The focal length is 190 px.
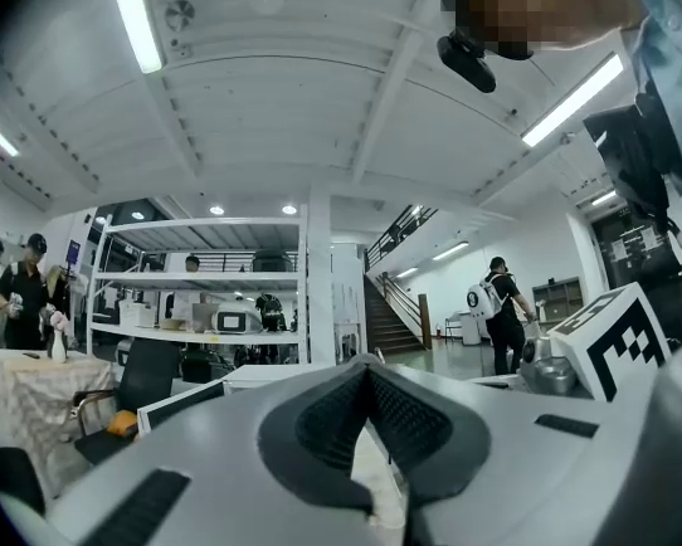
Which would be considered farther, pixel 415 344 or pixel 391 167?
pixel 415 344

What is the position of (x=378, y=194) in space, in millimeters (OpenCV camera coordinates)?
(449, -990, 2237)

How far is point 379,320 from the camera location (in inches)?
158.11

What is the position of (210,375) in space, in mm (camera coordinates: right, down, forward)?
(-993, 757, 1202)

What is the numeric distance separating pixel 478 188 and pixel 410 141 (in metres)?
1.443

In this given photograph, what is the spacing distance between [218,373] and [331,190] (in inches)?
84.34

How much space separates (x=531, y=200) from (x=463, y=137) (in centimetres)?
218.0

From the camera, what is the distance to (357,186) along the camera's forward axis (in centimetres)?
211.5

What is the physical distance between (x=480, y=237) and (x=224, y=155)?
4719 mm

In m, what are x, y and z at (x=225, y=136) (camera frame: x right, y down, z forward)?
(-1.207, -1.375, 1.569)

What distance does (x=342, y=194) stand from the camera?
2.240 m

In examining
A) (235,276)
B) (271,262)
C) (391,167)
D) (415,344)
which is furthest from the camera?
(415,344)

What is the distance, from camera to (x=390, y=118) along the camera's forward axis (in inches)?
57.60

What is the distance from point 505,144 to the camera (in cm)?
143.8

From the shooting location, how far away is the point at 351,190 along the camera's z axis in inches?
85.65

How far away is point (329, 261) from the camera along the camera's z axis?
179.9 cm

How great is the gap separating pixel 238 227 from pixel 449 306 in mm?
4738

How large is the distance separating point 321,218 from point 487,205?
2705 millimetres

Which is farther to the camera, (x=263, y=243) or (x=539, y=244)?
(x=539, y=244)

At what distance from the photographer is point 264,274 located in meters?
1.250

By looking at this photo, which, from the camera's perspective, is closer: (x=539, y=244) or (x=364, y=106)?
(x=364, y=106)

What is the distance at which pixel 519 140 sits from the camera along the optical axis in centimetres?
132.5

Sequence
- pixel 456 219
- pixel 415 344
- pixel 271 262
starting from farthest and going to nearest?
pixel 415 344
pixel 456 219
pixel 271 262
